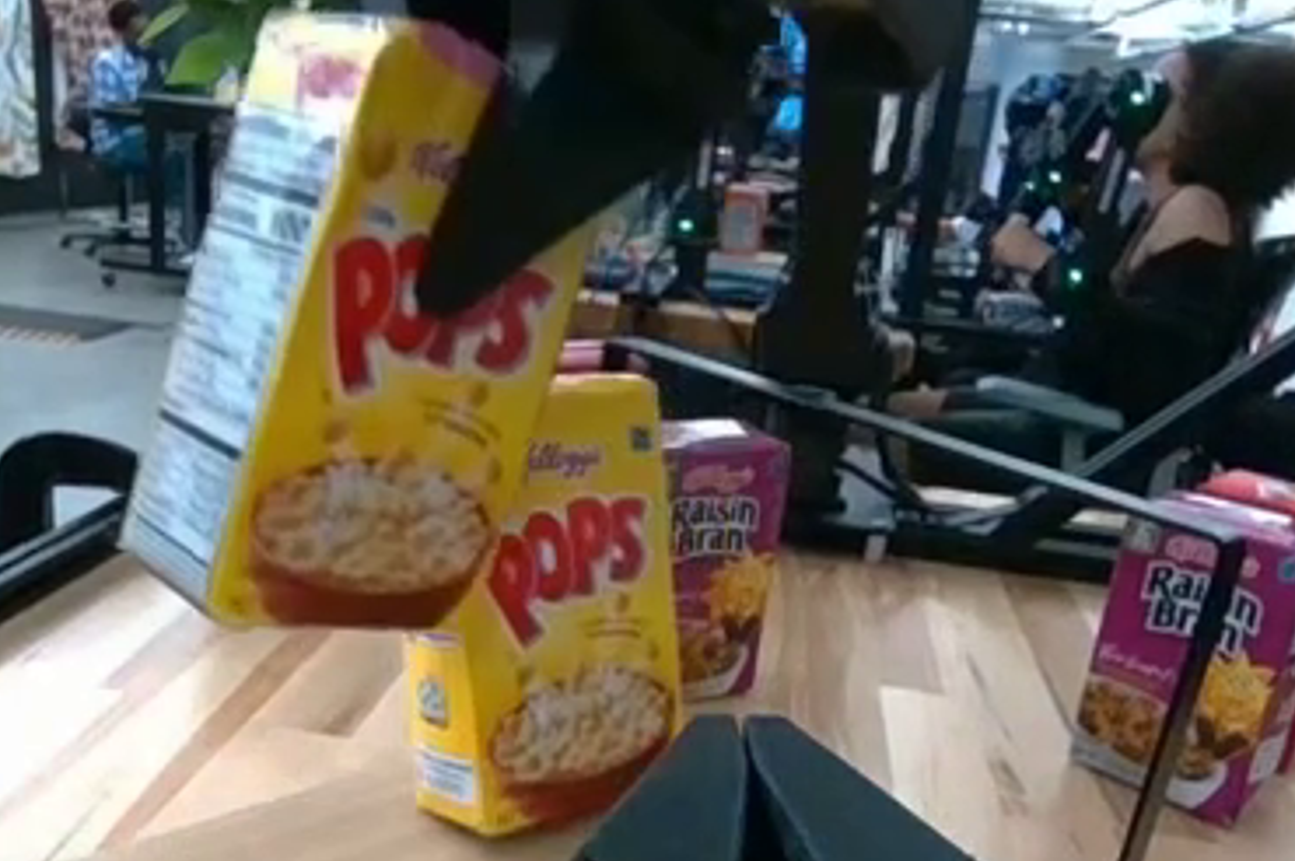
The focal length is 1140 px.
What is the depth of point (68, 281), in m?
5.419
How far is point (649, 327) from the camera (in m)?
1.839
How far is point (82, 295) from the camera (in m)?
5.343
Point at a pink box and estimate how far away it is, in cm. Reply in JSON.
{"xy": [729, 460], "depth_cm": 49.8}
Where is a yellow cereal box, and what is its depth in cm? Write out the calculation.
Pixel: (348, 407)
Edges: (290, 620), (451, 37)
Apparent size = √((451 - 290)² + (620 - 37)²) = 605 px
True size ≈ 12.8 cm
Distance from the camera = focal length × true size / apparent size = 1140 × 12.8 / 605 = 24.1 cm
